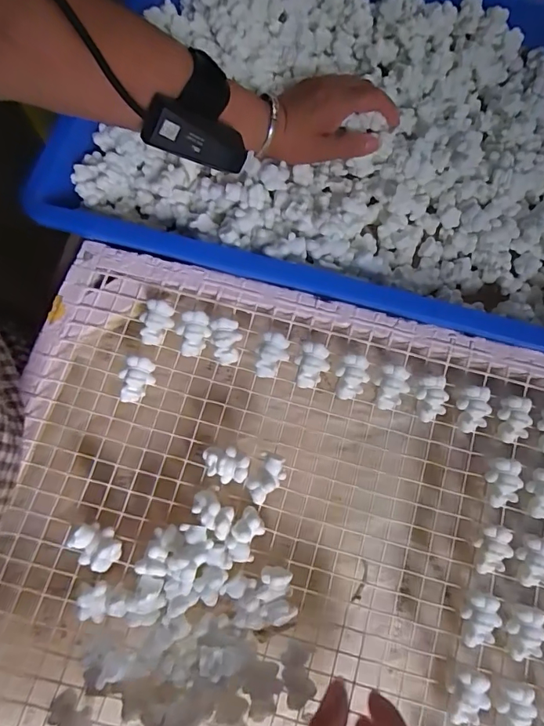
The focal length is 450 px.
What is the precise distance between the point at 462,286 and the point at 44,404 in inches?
14.59

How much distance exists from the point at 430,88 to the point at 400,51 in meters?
0.052

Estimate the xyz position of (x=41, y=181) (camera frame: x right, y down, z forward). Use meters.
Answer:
(-0.196, -0.159, 0.402)

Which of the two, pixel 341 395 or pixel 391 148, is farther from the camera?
pixel 391 148

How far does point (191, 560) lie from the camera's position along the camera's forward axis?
326mm

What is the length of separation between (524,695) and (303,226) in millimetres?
377

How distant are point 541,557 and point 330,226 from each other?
0.297 m

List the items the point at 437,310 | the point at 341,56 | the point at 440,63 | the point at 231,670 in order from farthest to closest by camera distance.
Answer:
the point at 341,56 > the point at 440,63 > the point at 437,310 > the point at 231,670

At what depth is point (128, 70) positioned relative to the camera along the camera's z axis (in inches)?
11.70

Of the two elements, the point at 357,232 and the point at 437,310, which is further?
the point at 357,232

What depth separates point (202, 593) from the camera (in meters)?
0.335

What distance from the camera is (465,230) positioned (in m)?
0.404

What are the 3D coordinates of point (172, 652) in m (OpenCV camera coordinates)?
(-0.064, 0.190, 0.328)

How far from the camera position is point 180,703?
31.3cm

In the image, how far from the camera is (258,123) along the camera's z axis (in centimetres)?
37.9

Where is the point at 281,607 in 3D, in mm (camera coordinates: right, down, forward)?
(9, 164, 325)

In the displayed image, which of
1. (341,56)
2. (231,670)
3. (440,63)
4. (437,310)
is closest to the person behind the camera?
(231,670)

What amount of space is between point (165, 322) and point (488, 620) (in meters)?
0.318

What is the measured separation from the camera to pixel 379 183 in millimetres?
412

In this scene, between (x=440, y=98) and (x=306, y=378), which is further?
(x=440, y=98)

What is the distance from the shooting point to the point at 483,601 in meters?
0.315

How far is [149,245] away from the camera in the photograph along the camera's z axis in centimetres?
38.4

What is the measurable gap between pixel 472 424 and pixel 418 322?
0.090 m
